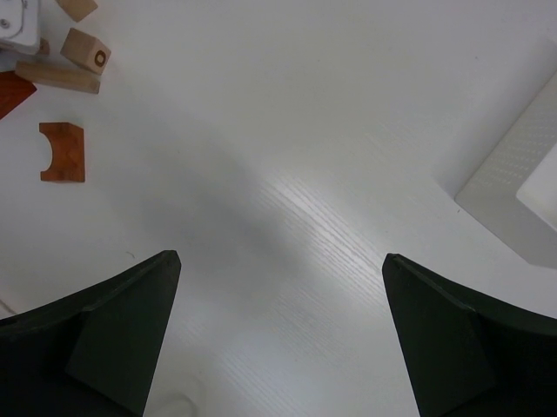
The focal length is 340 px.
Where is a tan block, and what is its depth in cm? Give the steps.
Pixel: (83, 49)
Endpoints: (79, 66), (92, 37)
Size in the image = sqrt((92 - 79)^2 + (66 - 37)^2) = 32 px
Physical size ≈ 3.3 cm
Depth = focal length * physical size / size in the image = 340 * 3.3 / 32 = 35.1 cm
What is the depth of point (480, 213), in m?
0.35
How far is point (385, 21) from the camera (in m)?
0.38
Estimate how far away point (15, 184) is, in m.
0.37
